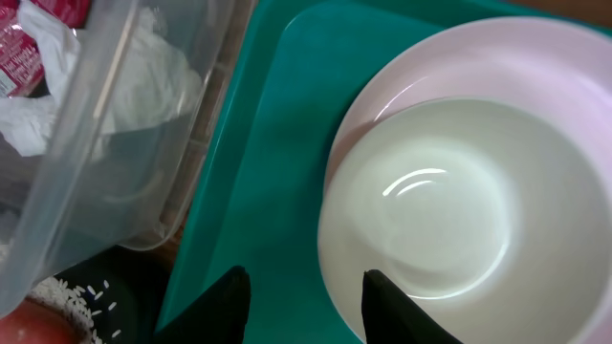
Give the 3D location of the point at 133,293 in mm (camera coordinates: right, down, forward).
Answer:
(-96, 67, 171)

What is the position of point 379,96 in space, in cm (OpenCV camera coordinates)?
(3.9, -4.1, 16.6)

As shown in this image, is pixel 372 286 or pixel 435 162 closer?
pixel 372 286

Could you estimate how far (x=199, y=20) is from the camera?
178 millimetres

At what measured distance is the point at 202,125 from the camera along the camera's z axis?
0.600 ft

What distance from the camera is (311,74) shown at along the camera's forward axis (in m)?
0.183

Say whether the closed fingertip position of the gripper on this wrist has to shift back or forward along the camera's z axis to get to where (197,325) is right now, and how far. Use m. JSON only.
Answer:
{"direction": "back", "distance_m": 0.035}

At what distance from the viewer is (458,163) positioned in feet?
0.555

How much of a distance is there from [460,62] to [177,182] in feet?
0.572

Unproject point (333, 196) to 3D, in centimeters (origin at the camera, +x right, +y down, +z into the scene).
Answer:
(1.3, 1.1, 15.1)

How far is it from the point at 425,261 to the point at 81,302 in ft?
0.684

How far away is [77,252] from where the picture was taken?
18.3 cm

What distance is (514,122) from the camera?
5.74 inches

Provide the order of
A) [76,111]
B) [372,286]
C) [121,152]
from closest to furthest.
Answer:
[372,286] → [76,111] → [121,152]

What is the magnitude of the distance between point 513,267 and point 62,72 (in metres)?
0.249

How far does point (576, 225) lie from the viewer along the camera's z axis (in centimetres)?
15.0

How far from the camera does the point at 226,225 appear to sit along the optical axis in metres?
0.187

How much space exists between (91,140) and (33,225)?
67 mm

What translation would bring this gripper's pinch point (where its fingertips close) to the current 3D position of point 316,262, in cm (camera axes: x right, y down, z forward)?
(0.6, 1.9, 8.8)

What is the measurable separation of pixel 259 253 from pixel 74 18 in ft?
0.561

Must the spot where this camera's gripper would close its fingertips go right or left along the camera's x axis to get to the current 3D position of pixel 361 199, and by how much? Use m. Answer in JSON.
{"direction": "right", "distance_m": 0.031}

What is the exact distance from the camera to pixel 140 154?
17.2 centimetres

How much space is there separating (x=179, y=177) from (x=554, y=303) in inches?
8.23

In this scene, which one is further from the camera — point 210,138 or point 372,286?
point 210,138

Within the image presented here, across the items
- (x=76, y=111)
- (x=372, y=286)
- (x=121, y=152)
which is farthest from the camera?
(x=121, y=152)

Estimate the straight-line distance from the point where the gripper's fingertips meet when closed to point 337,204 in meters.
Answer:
0.065

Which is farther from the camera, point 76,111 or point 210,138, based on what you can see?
point 210,138
